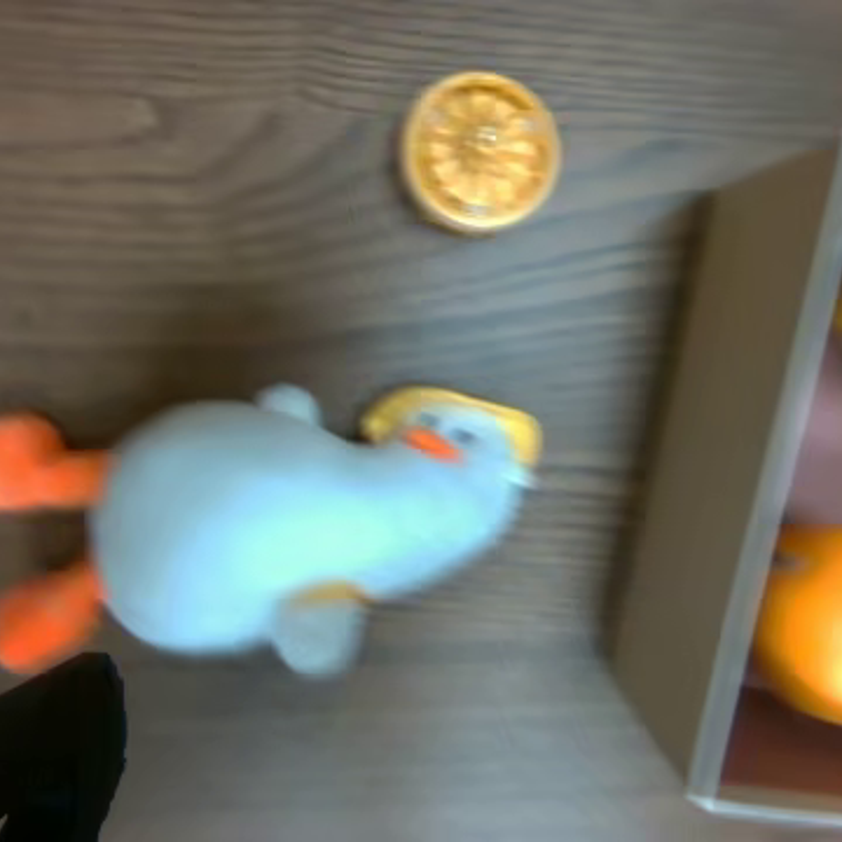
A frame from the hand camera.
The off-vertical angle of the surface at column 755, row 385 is 1 degree.
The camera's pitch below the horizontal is 83 degrees.
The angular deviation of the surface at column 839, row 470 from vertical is 90 degrees.
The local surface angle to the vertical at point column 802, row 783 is 2 degrees.
